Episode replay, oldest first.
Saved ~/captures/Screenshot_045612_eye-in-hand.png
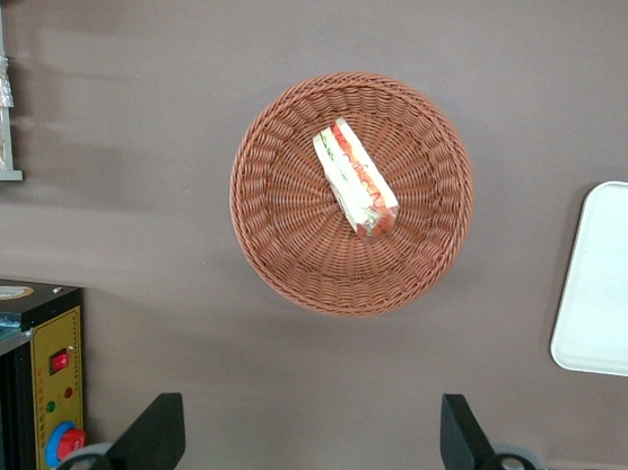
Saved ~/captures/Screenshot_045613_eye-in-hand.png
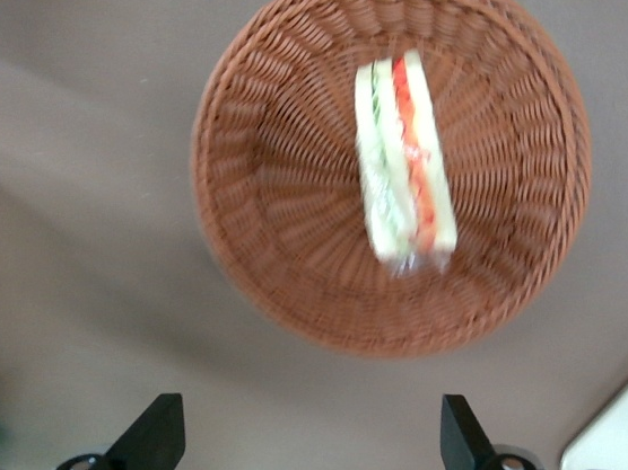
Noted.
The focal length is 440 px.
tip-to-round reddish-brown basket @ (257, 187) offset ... 66 millimeters left, 78 millimeters up, 234 millimeters forward
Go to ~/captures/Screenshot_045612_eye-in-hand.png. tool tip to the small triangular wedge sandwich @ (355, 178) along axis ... 333 millimeters
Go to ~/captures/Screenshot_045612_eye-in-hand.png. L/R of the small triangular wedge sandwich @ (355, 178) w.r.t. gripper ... right
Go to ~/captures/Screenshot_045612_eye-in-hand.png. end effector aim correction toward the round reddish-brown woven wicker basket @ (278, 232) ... 79 millimeters left, 19 millimeters up
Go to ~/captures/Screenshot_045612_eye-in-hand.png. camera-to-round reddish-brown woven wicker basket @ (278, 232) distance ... 581 millimeters
